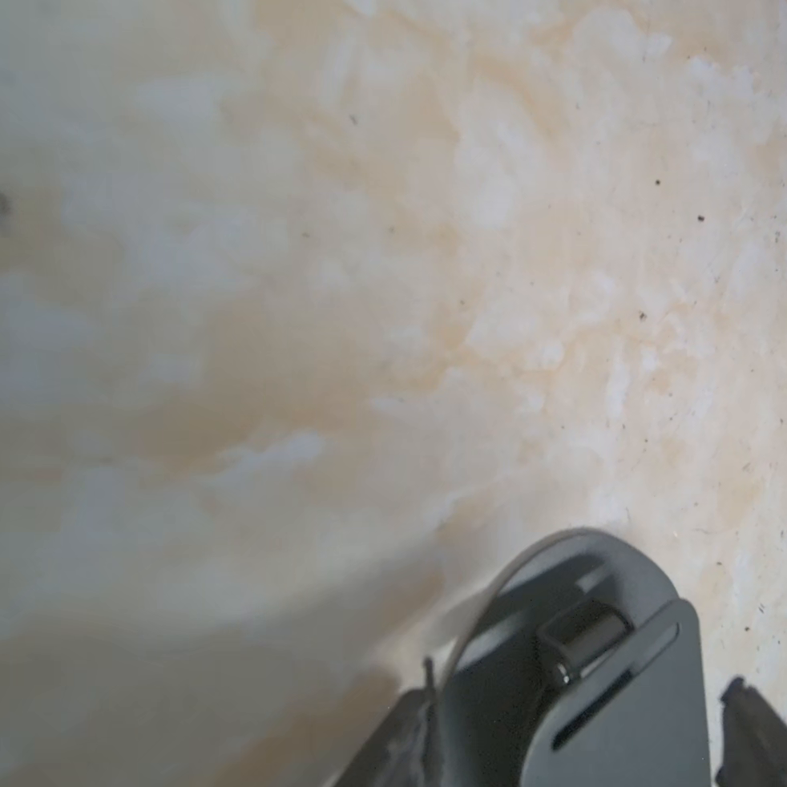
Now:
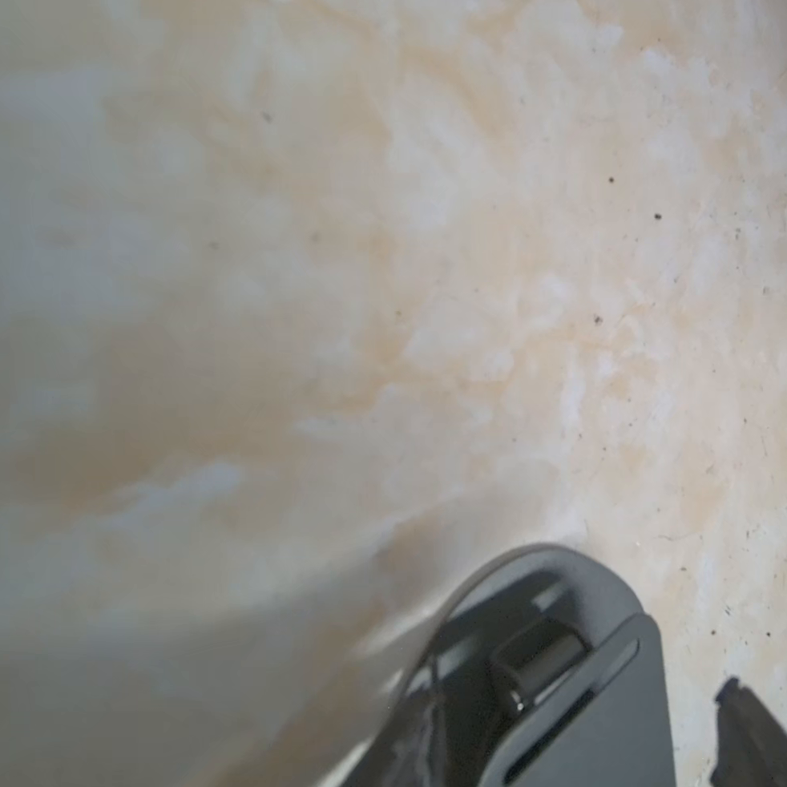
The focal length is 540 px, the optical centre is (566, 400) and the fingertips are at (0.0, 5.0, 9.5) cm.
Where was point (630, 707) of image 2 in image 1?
[668, 690]
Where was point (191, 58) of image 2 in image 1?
[292, 66]
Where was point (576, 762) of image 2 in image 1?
[617, 737]
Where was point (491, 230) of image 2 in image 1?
[546, 227]
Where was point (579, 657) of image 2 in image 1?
[622, 636]
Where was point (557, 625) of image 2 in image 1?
[600, 605]
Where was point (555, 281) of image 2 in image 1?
[604, 278]
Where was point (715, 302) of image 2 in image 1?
[754, 303]
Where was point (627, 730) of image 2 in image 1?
[665, 712]
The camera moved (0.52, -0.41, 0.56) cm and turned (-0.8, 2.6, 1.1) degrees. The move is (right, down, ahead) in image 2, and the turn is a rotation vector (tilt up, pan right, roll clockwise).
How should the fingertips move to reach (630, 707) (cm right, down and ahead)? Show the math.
Same point in image 1: (668, 690)
Lens distortion: small
Without the rotation = (668, 690) rotated by (0.8, -2.6, -1.1) degrees = (648, 676)
Parallax in y = 676 - 707 = -31 px
Pixels from centre = 676 - 400 = 276 px
Depth = (focal length * move down - pixels from centre * move ahead) / parallax = (540 * (-0.41) - 276 * 0.56) / (-31) = (-221.4 - 154.56) / (-31) = -375.96 / (-31) = 12.1 cm
Right of the camera: about 1.4 cm
Down from the camera: about 6.4 cm
Offset = (right, down, depth) - fingertips = (1.4, 6.4, 12.1) - (0.0, 5.0, 9.5) = (1.4, 1.4, 2.6) cm
Is that point where the fingertips would close? no
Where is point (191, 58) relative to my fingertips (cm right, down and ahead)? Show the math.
Same point in image 1: (292, 66)
Lens distortion: small
Without the rotation = (292, 66) rotated by (0.8, -2.6, -1.1) degrees = (251, 53)
Parallax in x = 251 - 191 = 60 px
Pixels from centre = 251 - 566 = -315 px
Depth = (focal length * move right - pixels from centre * move ahead) / parallax = (540 * 0.52 - (-315) * 0.56) / 60 = (280.8 - (-176.4)) / 60 = 457.2 / 60 = 7.6 cm
Right of the camera: about -5.3 cm
Down from the camera: about -4.6 cm
Offset = (right, down, depth) - fingertips = (-5.3, -4.6, 7.6) - (0.0, 5.0, 9.5) = (-5.3, -9.6, -1.9) cm
Is that point where the fingertips would close? no
